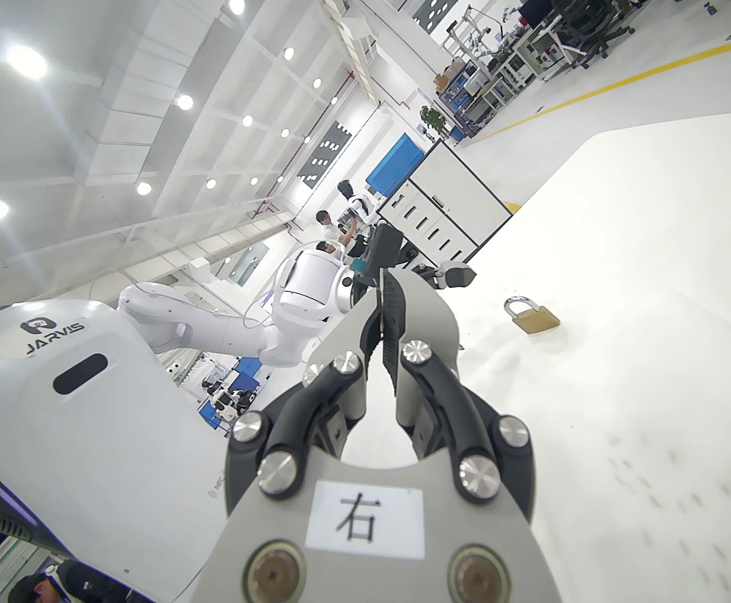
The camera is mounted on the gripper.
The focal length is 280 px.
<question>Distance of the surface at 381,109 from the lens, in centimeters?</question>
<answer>614.9 cm</answer>
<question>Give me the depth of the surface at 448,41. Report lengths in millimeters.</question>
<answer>5461 mm</answer>
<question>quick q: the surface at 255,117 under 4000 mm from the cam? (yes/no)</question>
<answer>No</answer>
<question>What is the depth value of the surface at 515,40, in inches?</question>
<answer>174.5 in</answer>
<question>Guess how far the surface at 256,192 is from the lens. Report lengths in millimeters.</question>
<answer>6293 mm</answer>
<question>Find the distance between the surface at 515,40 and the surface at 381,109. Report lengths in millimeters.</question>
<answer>2834 mm</answer>
